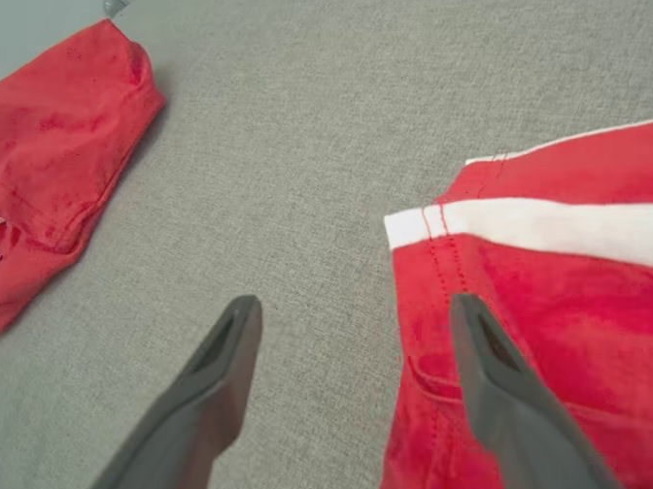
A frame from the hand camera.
### Tell me the distance from the viewpoint to the spot at pixel (108,342).
10.6 inches

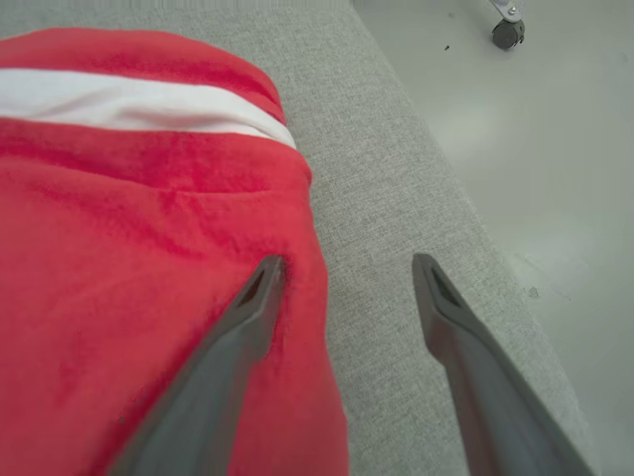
### Tell me the distance from the viewpoint to the spot at pixel (515,388).
2.3 inches

